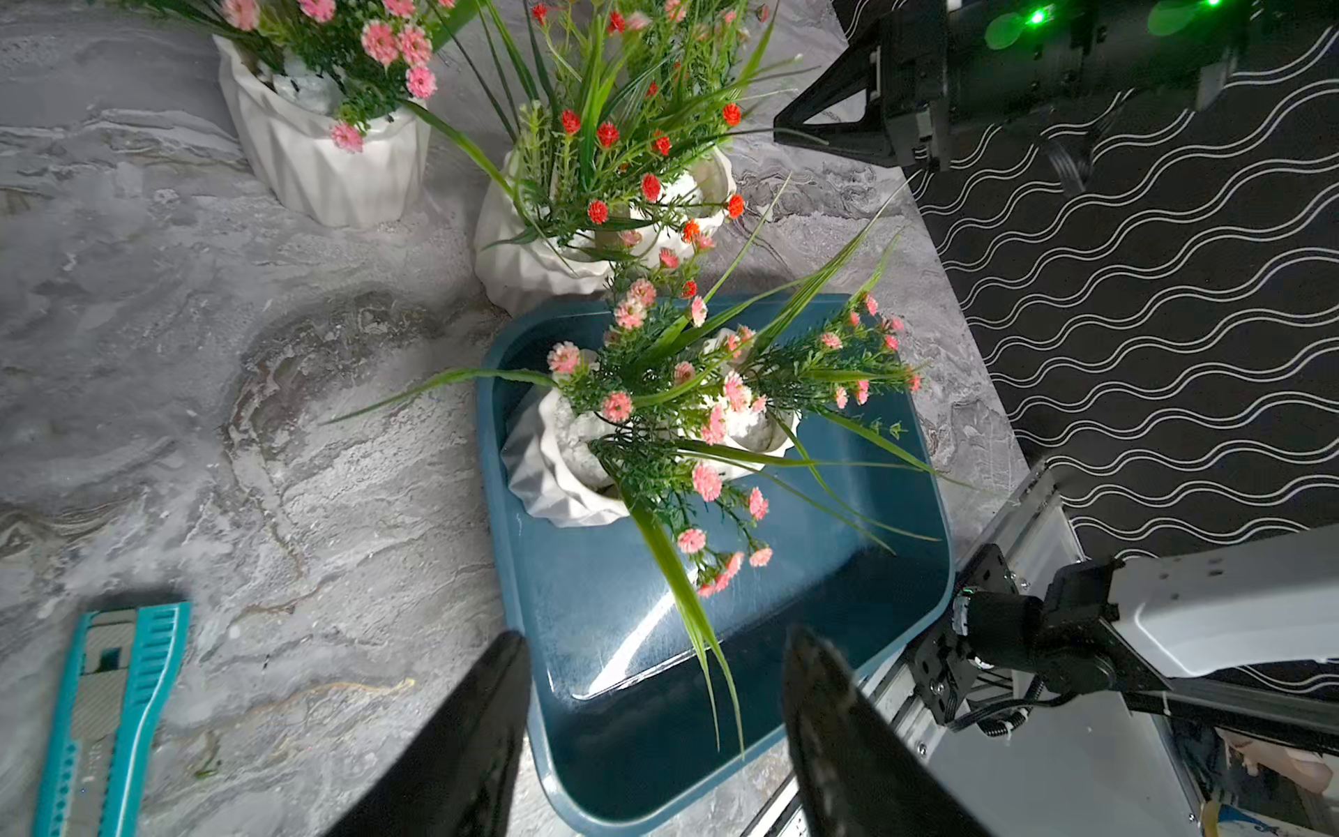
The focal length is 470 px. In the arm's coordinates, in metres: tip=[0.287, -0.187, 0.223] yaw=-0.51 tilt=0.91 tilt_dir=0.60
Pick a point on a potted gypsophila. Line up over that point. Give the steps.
Potted gypsophila: pixel (323, 65)
Going straight down, the gripper lands at: (508, 609)
Offset right in the image ≈ -0.101 m
Offset up in the image ≈ 0.197 m
Image right, in the arm's axes = (cos(yaw), sin(yaw)) = (cos(-0.51), sin(-0.51)) = (0.873, -0.488)
Image up, in the arm's axes = (-sin(yaw), cos(yaw)) = (0.488, 0.873)
Move = offset right × image right + offset up × image up = -0.101 × (0.873, -0.488) + 0.197 × (0.488, 0.873) = (0.008, 0.221) m
Goal = tip + move = (0.287, -0.187) + (0.008, 0.221) = (0.295, 0.034) m
Length of the move = √(0.008² + 0.221²) = 0.221 m
Lined up already (within 0.02 m)? 0.221 ≥ 0.02, so no
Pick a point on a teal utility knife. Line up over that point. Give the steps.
Teal utility knife: pixel (127, 649)
Going straight down, the gripper lands at: (508, 609)
Offset right in the image ≈ -0.136 m
Offset up in the image ≈ -0.013 m
Image right, in the arm's axes = (cos(yaw), sin(yaw)) = (cos(-0.51), sin(-0.51)) = (0.873, -0.488)
Image up, in the arm's axes = (-sin(yaw), cos(yaw)) = (0.488, 0.873)
Move = offset right × image right + offset up × image up = -0.136 × (0.873, -0.488) + (-0.013) × (0.488, 0.873) = (-0.125, 0.055) m
Goal = tip + move = (0.287, -0.187) + (-0.125, 0.055) = (0.162, -0.132) m
Length of the move = √((-0.125)² + 0.055²) = 0.137 m
Lined up already (within 0.02 m)? 0.137 ≥ 0.02, so no
